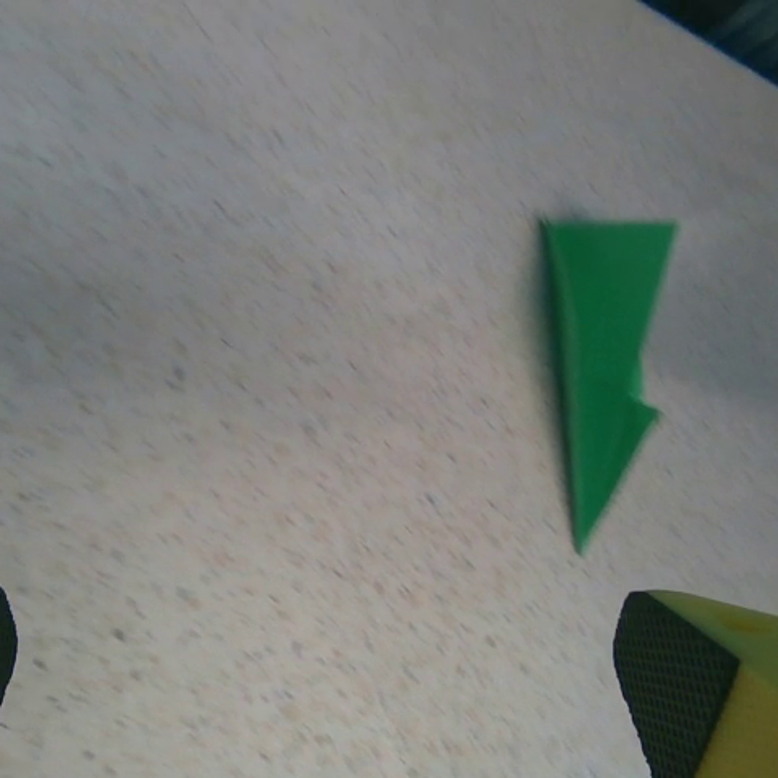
1. The green paper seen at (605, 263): left or right of the hand?
Right, no doubt.
2. With 0.66 m more along my pointing direction, would I still be short of the green paper? (yes/no)
No.
